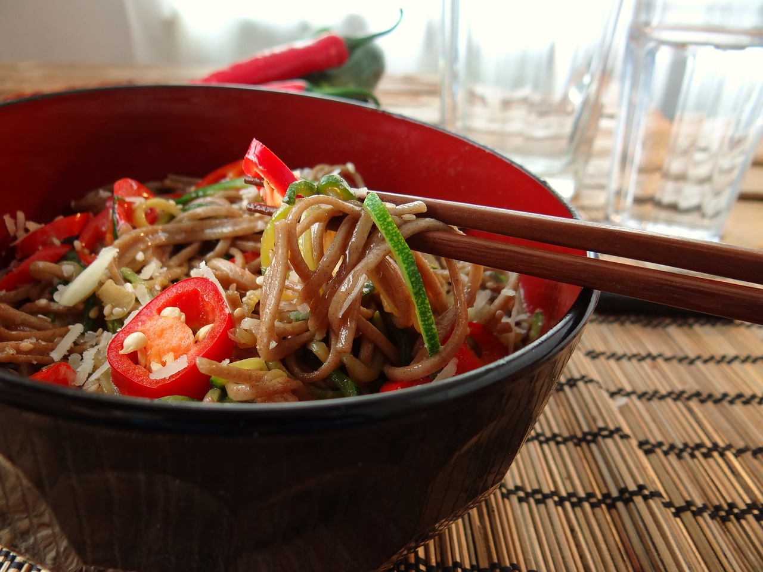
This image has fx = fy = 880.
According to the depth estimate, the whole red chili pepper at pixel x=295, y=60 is 38.4 centimeters from the camera.
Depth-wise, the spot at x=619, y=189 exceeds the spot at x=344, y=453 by 19.2 centimeters.
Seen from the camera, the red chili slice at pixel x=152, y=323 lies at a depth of 18.7 centimeters.
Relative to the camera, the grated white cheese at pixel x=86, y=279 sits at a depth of 20.4 centimeters.
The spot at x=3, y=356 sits 18.6 centimeters from the camera.
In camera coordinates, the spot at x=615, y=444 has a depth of 21.3 centimeters.
